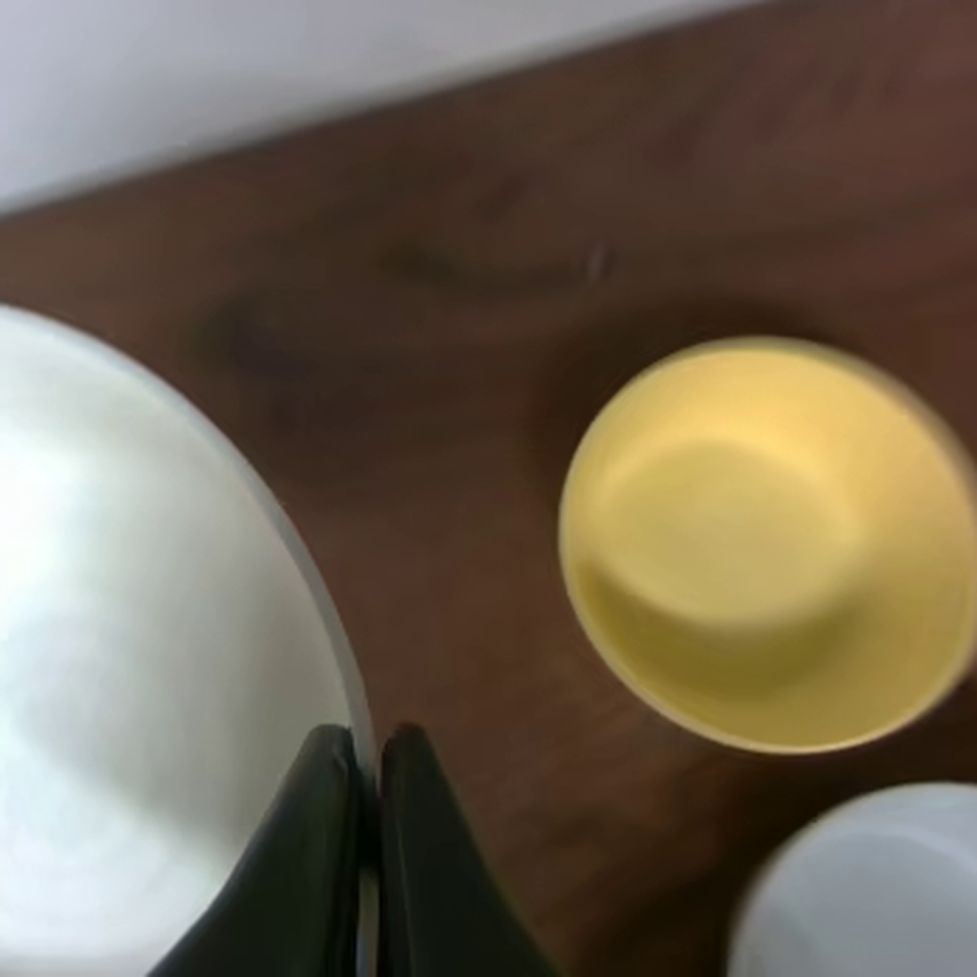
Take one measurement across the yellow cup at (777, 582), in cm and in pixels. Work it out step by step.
True span ≈ 12.1 cm
Edges: (777, 341), (777, 750)
Span in the image = 750 − 341 = 409 px
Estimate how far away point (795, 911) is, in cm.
27.4
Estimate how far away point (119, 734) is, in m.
0.132
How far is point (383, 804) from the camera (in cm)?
7.8
